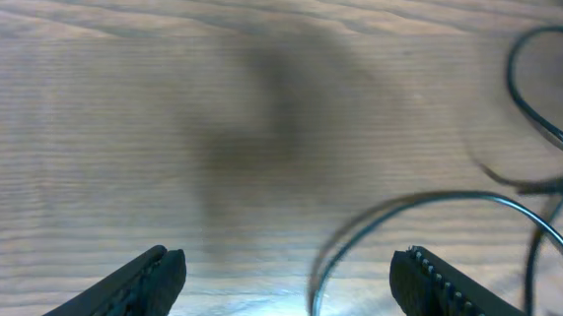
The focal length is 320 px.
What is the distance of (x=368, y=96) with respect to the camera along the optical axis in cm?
23.1

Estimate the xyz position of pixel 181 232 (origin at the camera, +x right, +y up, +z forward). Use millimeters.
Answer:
(-61, -46, 200)

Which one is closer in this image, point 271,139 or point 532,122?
point 271,139

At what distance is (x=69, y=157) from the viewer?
204mm

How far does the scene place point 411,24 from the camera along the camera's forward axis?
9.73 inches

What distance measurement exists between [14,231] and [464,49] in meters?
0.334

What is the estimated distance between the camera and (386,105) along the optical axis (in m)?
0.230

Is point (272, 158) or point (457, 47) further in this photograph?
point (457, 47)

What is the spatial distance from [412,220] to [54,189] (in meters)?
0.230

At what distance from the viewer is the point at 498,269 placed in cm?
21.3

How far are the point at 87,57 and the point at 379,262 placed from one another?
0.782 ft

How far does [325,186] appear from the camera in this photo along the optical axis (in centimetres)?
21.4

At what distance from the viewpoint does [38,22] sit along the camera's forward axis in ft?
0.722

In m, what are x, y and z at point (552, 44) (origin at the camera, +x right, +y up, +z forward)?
(0.226, 0.094, 0.256)

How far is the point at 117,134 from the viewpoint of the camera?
0.209 meters

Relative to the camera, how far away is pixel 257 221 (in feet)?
0.675

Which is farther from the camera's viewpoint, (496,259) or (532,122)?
(532,122)

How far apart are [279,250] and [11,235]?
0.159 metres

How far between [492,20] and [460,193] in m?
0.151

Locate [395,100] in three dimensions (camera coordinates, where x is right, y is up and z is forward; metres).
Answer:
(0.084, 0.042, 0.232)

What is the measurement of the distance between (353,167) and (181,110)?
12.2cm
